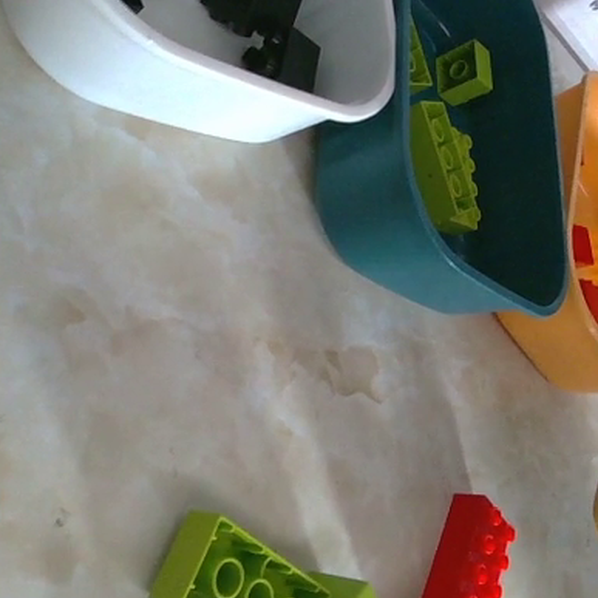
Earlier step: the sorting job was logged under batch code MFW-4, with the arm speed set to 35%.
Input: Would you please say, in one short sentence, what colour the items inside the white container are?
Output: The items inside the white container are black.
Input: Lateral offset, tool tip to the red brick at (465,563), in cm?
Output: Should be 8.8 cm to the right.
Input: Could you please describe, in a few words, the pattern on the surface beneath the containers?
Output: Mottled, marble-like beige and cream
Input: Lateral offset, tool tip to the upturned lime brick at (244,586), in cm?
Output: Approximately 1.6 cm to the left.
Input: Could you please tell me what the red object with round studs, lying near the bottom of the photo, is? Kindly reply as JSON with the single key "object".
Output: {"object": "toy building brick"}
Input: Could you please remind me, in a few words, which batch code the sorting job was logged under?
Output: Batch code MFW-4
